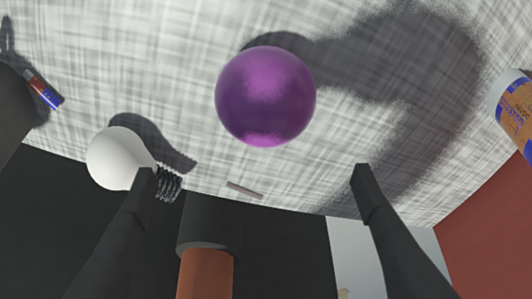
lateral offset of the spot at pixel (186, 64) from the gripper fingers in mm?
42 millimetres to the left
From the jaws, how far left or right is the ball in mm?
6 millimetres to the right
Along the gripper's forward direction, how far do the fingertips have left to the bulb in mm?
46 millimetres
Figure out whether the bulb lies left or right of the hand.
left
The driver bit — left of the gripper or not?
yep
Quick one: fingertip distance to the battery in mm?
188 millimetres
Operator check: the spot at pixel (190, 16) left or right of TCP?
left
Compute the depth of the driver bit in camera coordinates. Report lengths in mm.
240 millimetres
